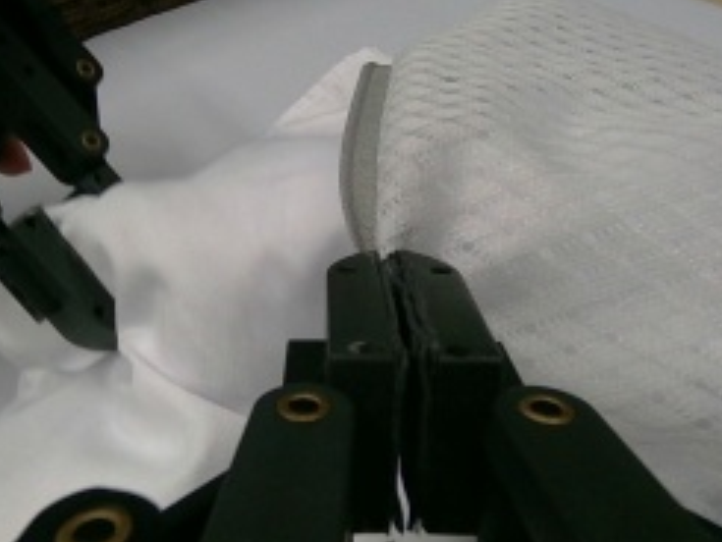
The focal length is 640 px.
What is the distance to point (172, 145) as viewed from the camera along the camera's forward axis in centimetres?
29.8

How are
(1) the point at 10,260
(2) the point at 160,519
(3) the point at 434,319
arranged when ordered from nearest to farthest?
(2) the point at 160,519
(3) the point at 434,319
(1) the point at 10,260

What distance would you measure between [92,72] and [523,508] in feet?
0.544

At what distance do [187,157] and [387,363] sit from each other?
0.237 metres

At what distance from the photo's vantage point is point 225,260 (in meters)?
0.158

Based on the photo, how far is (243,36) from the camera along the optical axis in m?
0.364

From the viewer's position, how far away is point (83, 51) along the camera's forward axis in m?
0.174

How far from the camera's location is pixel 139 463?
164mm

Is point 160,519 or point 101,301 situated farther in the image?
point 101,301

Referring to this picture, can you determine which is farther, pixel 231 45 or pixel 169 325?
pixel 231 45

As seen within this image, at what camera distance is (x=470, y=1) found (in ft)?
1.240

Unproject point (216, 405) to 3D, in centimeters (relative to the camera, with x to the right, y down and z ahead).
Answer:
(-3.7, 3.4, 16.2)

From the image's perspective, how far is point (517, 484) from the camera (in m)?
0.064

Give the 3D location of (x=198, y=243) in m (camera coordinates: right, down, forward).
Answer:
(-0.041, -0.007, 0.158)

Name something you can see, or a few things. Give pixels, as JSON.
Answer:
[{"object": "garment", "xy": [655, 213]}]

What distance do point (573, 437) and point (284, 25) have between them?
1.158ft

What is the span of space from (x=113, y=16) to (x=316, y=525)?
1.276 feet

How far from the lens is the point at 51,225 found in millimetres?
157
